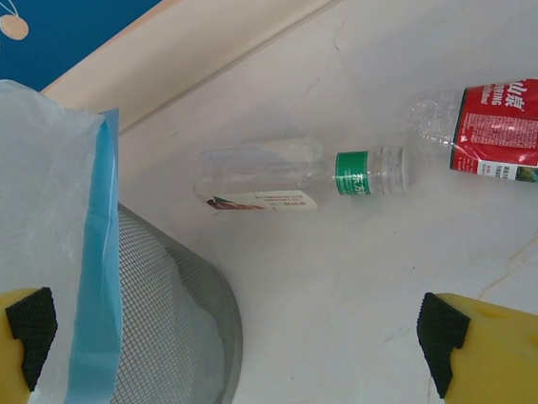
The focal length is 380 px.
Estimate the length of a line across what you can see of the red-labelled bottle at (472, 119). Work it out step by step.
Real span ≈ 7.0 cm
Opposite edges: (472, 87), (472, 172)
Span in the image = 172 - 87 = 85 px
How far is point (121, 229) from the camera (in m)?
0.27
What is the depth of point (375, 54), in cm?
42.8
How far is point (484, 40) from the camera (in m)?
0.36
